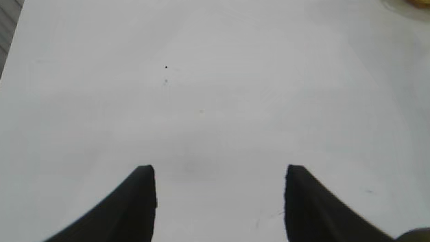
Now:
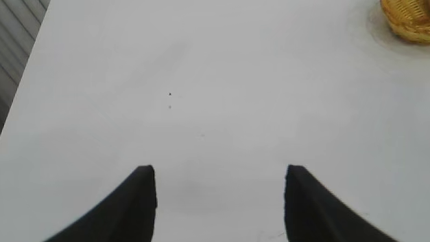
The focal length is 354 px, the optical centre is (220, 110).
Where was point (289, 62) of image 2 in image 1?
[293, 28]
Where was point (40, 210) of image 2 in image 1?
[37, 183]
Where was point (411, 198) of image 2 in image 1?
[415, 171]
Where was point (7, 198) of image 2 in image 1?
[2, 171]
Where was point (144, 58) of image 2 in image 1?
[139, 24]
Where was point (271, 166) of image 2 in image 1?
[273, 138]
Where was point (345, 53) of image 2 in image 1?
[353, 19]
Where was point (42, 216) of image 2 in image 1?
[39, 190]
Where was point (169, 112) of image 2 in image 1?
[166, 82]
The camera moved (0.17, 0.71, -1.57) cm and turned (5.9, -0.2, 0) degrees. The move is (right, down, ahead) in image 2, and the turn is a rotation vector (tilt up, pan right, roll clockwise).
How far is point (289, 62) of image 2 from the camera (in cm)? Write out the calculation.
In image 1: (293, 28)
Lens distortion: small
Without the rotation = (293, 28) rotated by (-5.9, 0.2, 0) degrees = (293, 66)
Parallax in x = 293 - 289 = 4 px, too small to triangulate
Estimated depth ≈ 43.5 cm
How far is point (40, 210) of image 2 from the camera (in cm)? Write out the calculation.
In image 1: (37, 183)
Lens distortion: small
Without the rotation = (37, 183) rotated by (-5.9, 0.2, 0) degrees = (34, 222)
Parallax in y = 222 - 210 = 12 px
Pixels from centre = 222 - 110 = 112 px
Depth = (focal length × move down - pixels from centre × move ahead) / parallax = (354 × 0.71 - 112 × (-1.57)) / 12 = (251.34 - (-175.84)) / 12 = 427.18 / 12 = 35.6 cm
